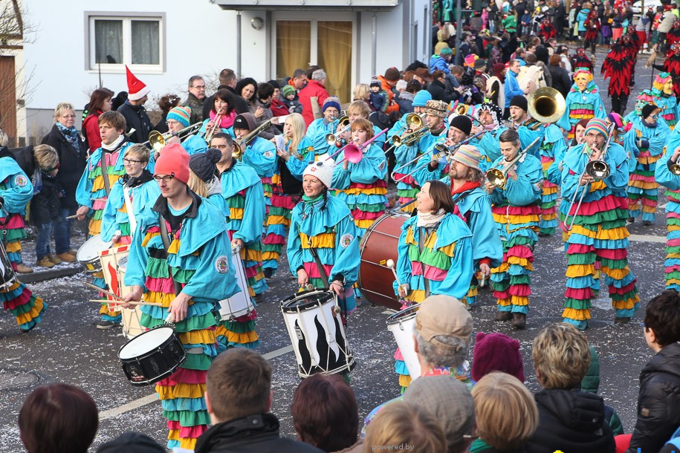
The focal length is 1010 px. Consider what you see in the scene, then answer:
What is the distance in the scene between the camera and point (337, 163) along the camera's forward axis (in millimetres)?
10807

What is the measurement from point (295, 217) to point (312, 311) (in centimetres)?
142

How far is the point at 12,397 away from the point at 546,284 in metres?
5.98

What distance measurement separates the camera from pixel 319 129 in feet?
41.2

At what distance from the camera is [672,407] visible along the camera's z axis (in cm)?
463

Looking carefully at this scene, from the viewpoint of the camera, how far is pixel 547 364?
15.2 feet

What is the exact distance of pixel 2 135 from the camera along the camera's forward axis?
938 centimetres

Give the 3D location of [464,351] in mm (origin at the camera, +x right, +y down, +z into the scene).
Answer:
(655, 657, 5297)

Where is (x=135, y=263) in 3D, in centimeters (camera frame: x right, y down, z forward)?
(-133, 24, 650)

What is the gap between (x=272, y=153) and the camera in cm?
1067

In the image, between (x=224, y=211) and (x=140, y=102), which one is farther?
(x=140, y=102)

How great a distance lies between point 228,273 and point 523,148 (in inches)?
235

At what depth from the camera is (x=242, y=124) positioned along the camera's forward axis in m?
10.5

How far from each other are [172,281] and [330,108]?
6.77 meters

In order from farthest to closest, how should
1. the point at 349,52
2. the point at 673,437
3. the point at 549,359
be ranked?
the point at 349,52 > the point at 549,359 > the point at 673,437

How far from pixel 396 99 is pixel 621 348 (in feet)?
28.9

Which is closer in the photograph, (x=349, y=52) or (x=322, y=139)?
(x=322, y=139)

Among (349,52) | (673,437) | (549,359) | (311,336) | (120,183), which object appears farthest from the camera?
(349,52)

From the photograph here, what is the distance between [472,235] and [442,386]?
3.39m

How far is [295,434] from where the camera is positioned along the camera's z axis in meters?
7.00

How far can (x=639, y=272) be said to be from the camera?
38.1 feet

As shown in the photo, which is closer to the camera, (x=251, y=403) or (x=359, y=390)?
(x=251, y=403)

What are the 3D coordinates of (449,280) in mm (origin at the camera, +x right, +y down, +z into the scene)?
(739, 362, 6776)
